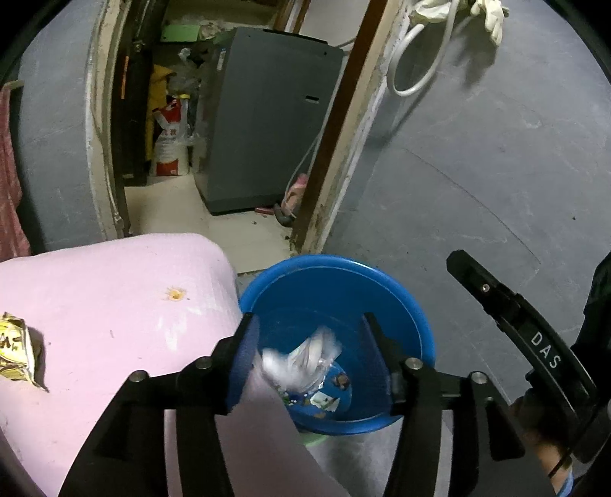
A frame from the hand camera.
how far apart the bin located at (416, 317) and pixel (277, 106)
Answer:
The distance is about 90 cm.
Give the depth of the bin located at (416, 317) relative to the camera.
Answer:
It's roughly 32 cm from the lens.
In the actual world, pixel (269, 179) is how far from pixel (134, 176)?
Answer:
roughly 83 cm
